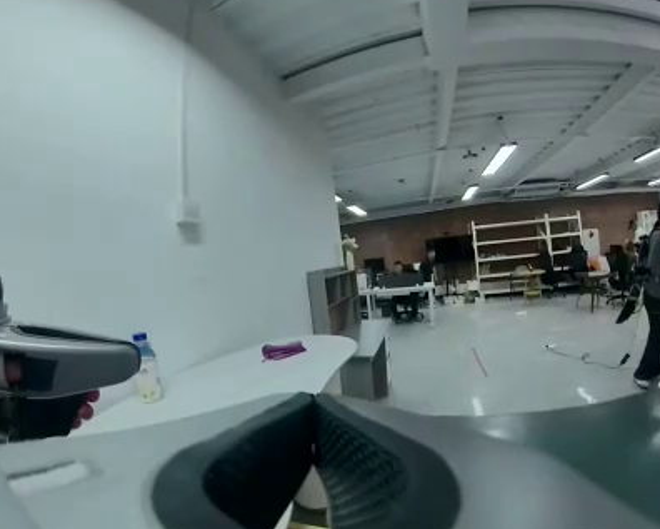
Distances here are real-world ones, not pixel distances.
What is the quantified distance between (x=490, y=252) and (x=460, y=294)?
1.135 m

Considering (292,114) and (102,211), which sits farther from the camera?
(292,114)

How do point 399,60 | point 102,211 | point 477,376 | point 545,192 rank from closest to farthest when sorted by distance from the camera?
point 102,211 < point 399,60 < point 477,376 < point 545,192

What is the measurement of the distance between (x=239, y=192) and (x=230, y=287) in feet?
1.579

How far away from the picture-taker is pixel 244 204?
1.228 m

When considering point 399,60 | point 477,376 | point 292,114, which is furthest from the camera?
point 477,376

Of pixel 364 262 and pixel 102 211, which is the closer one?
pixel 102 211

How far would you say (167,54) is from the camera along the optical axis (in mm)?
756

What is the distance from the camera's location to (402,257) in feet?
17.139

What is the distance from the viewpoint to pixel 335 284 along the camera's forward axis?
2.024 m

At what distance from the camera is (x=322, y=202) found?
228.3 centimetres

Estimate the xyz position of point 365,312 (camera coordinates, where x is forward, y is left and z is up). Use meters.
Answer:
(4.817, -0.700, -0.938)

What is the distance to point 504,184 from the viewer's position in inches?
175.64

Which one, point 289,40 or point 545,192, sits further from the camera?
point 545,192

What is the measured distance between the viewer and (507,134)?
111.76 inches

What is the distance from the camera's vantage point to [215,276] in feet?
3.299

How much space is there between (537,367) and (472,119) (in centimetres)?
287.6

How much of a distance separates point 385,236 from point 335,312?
361.6 centimetres

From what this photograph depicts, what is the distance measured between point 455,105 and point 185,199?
2.789m

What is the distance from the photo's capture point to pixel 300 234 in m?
1.810

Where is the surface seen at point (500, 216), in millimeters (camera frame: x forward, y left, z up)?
(4655, -3545, 999)

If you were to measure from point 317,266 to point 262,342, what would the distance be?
92.7cm

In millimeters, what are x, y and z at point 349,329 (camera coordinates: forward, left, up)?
(2244, -177, -591)
